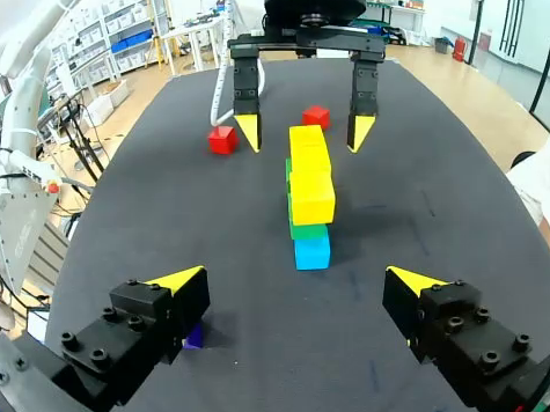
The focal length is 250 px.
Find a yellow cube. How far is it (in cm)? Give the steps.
Position in the image: (312, 188)
Edge pixels: (311, 171), (314, 223)
Apparent size = sqrt((314 - 311)**2 + (223 - 171)**2) = 52 px
Physical size ~ 3.8 cm
Distance from the camera = focal length * physical size / apparent size = 250 * 3.8 / 52 = 18.3 cm
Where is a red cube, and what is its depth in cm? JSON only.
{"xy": [224, 138], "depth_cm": 32.3}
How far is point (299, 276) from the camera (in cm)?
21.6
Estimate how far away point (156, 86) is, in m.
2.578
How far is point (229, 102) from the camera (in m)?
0.454
